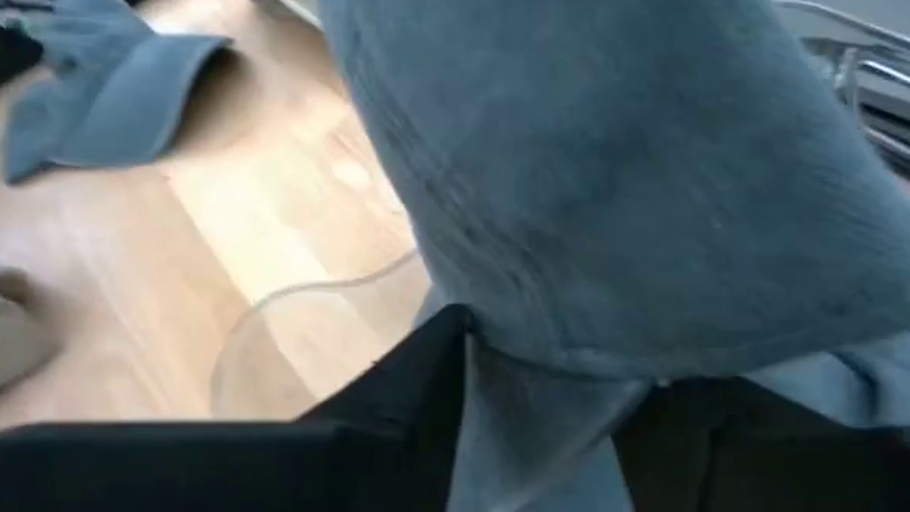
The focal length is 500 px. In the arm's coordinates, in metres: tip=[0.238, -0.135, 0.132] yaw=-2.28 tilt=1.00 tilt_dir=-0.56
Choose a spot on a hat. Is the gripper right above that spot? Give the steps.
Hat: pixel (671, 232)
Where the gripper would land: (525, 321)
Gap right in the picture ≈ 0.027 m
Gap up in the picture ≈ -0.005 m (measured in the arm's xy plane; from this camera angle, the point appears above the landing spot)
Picture right, in the arm's axes = (cos(yaw), sin(yaw)) = (cos(-2.28), sin(-2.28)) = (-0.651, -0.759)
Picture up, in the arm's axes = (-sin(yaw), cos(yaw)) = (0.759, -0.651)
Move = gap right × picture right + gap up × picture up = 0.027 × (-0.651, -0.759) + (-0.005) × (0.759, -0.651) = (-0.021, -0.017) m
New position = tip + move = (0.238, -0.135) + (-0.021, -0.017) = (0.217, -0.152) m
Distance to move = √((-0.021)² + (-0.017)²) = 0.027 m
Lined up (within 0.02 m)? 0.027 ≥ 0.02, so no
